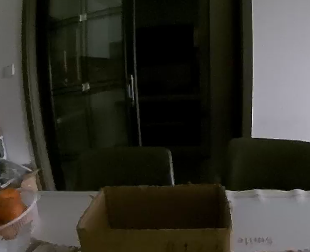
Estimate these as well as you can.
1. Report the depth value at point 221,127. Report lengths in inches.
69.2 inches
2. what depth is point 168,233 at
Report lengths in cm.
32.2 centimeters
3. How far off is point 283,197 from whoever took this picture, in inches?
26.0 inches
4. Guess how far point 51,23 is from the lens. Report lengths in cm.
172.9 centimeters
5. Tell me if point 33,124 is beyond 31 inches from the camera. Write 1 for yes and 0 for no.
1
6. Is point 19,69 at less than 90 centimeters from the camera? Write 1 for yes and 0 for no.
0
